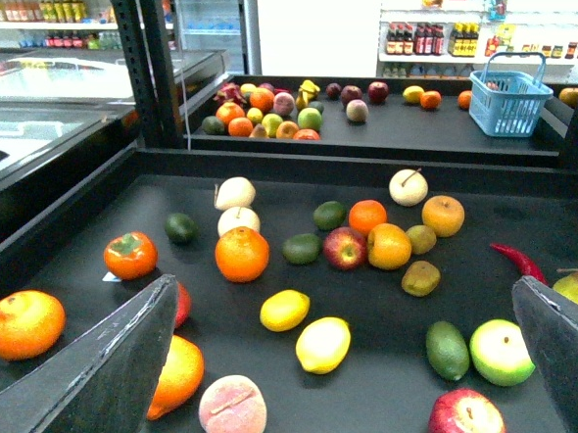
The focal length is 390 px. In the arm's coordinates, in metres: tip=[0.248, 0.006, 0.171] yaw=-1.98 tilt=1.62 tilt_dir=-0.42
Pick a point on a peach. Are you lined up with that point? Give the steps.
Peach: pixel (233, 405)
Spot straight below the gripper: below the image
Gap right in the image ≈ -0.106 m
Gap up in the image ≈ 0.209 m
Image right, in the arm's axes = (cos(yaw), sin(yaw)) = (cos(-1.98), sin(-1.98)) = (-0.398, -0.917)
Image up, in the arm's axes = (-sin(yaw), cos(yaw)) = (0.917, -0.398)
Move = gap right × image right + gap up × image up = -0.106 × (-0.398, -0.917) + 0.209 × (0.917, -0.398) = (0.234, 0.014) m
Goal = tip + move = (0.248, 0.006) + (0.234, 0.014) = (0.482, 0.020) m
Length of the move = √(0.234² + 0.014²) = 0.234 m
Lined up (within 0.02 m)? 0.234 ≥ 0.02, so no
